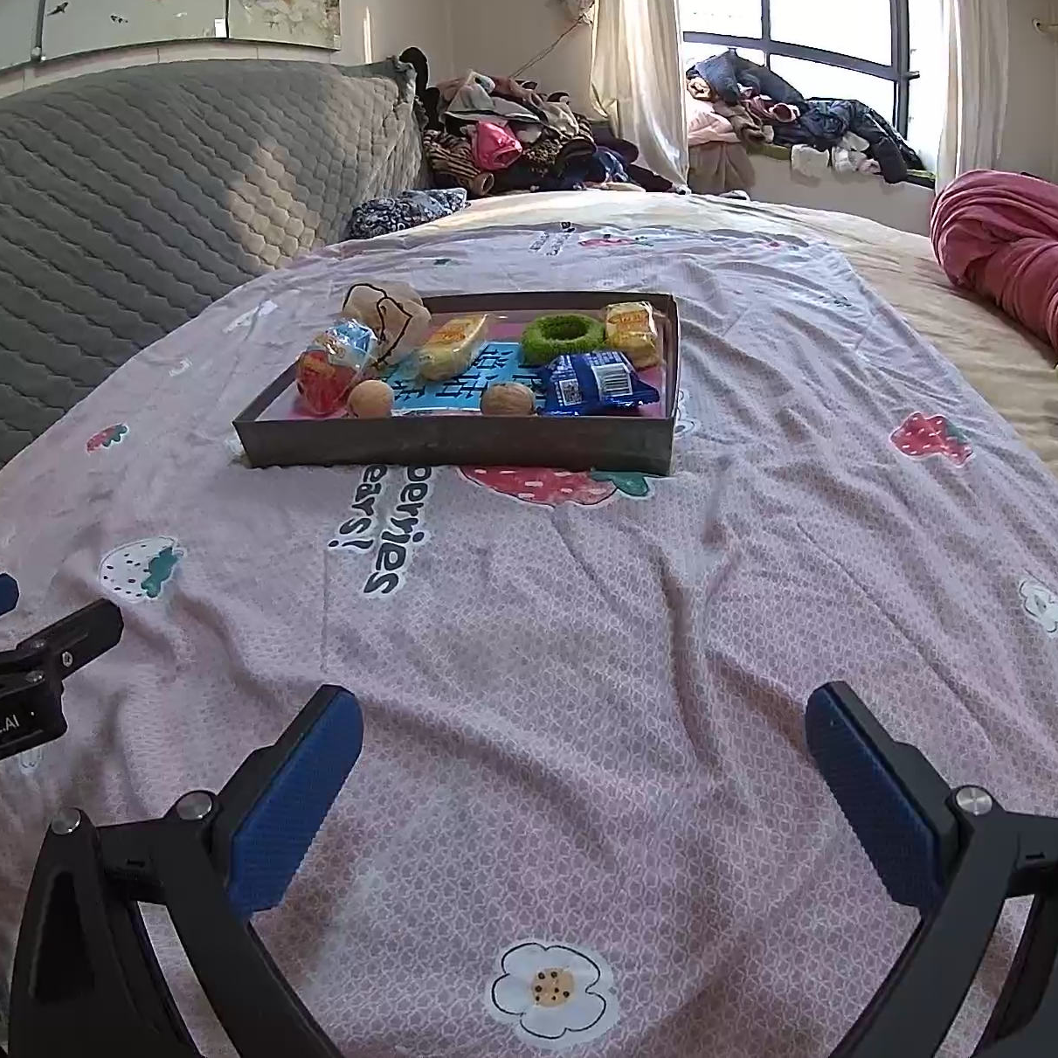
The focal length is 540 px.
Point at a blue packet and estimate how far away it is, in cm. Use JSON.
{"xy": [584, 381], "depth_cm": 32.7}
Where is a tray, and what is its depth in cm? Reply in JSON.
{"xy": [274, 432], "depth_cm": 31.4}
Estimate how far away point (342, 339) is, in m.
0.36
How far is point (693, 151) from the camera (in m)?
2.05
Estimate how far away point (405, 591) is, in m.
0.23
